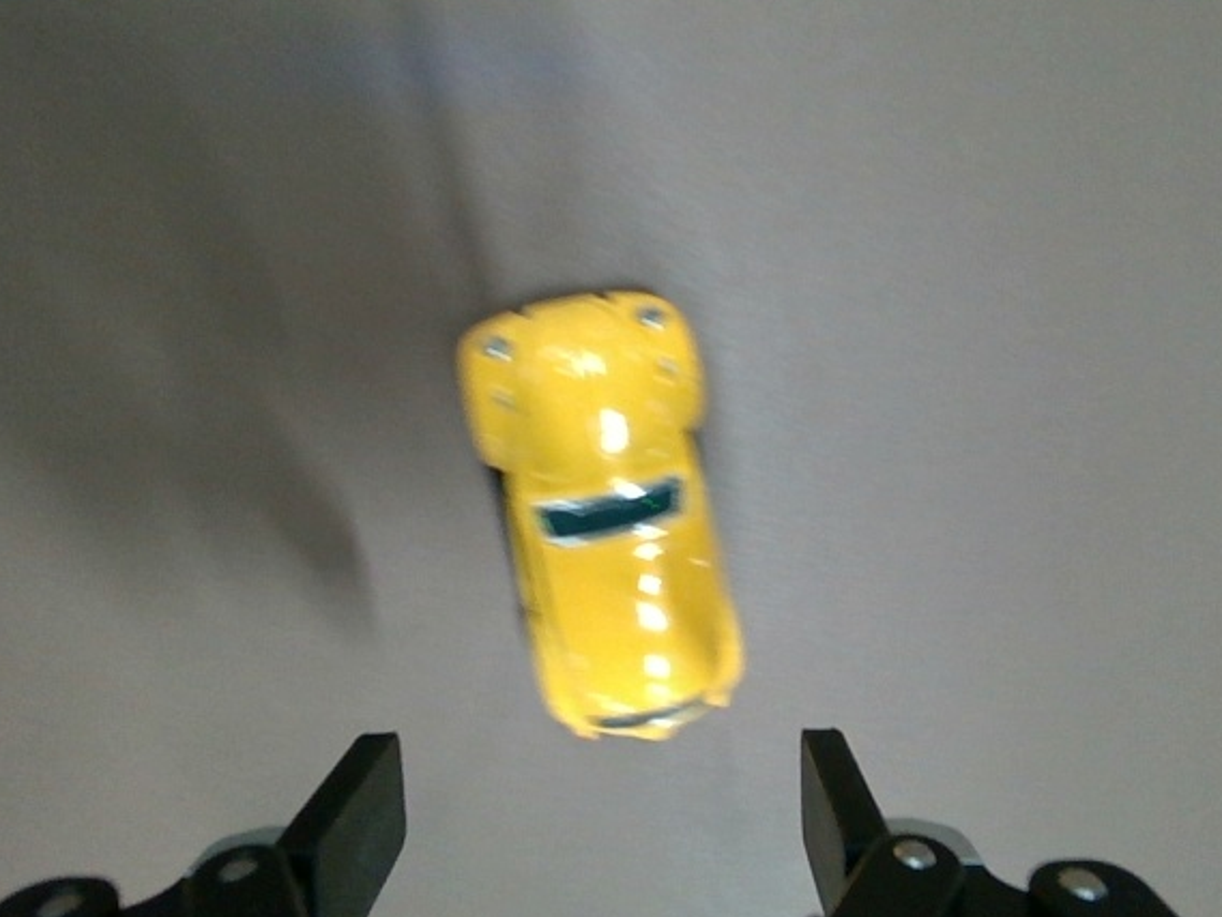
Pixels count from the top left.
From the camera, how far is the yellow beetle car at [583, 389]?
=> 160 millimeters
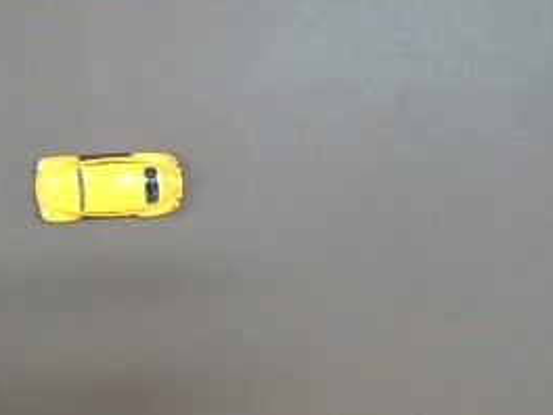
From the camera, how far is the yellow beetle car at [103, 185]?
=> 561 millimeters
